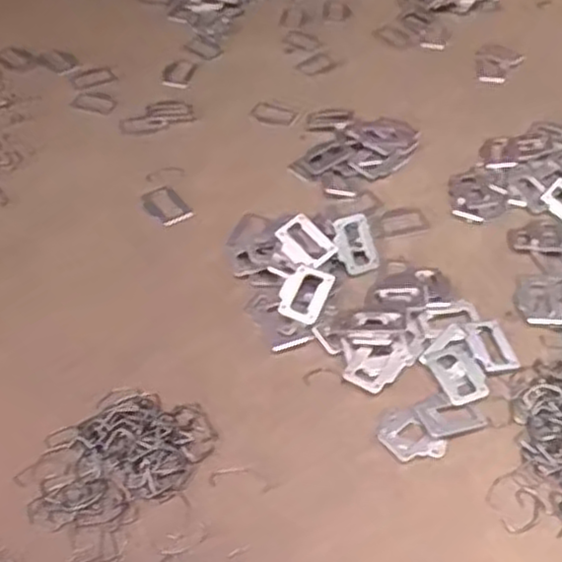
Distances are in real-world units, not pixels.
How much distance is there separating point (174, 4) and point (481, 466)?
0.741 m

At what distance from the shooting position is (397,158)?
79.8 centimetres

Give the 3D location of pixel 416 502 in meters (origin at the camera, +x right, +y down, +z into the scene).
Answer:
(0.098, 0.160, 0.521)

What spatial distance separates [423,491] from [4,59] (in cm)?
71.5

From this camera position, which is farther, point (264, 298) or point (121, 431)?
point (264, 298)

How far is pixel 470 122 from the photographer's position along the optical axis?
847mm

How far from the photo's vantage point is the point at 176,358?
62.4 centimetres

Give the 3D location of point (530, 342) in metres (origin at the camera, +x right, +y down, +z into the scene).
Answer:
(0.213, 0.053, 0.629)

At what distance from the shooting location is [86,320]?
655mm

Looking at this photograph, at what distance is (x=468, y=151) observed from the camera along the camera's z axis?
81.4cm

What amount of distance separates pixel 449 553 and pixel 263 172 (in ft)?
1.463

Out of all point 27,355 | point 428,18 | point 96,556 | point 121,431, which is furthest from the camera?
point 428,18

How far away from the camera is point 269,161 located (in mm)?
810

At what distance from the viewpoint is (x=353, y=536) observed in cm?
50.2

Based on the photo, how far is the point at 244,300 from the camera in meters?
0.656

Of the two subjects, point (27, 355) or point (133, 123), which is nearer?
point (27, 355)

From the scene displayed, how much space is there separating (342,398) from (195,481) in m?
0.134

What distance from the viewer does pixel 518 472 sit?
1.764ft

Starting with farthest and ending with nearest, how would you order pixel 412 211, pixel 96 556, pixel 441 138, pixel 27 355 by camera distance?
pixel 441 138 → pixel 412 211 → pixel 27 355 → pixel 96 556

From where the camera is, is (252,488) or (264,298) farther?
(264,298)

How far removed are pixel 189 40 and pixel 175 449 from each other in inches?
24.11

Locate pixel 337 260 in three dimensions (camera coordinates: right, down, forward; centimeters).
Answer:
(5.1, -1.7, 67.7)

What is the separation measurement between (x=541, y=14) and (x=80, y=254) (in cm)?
72.4
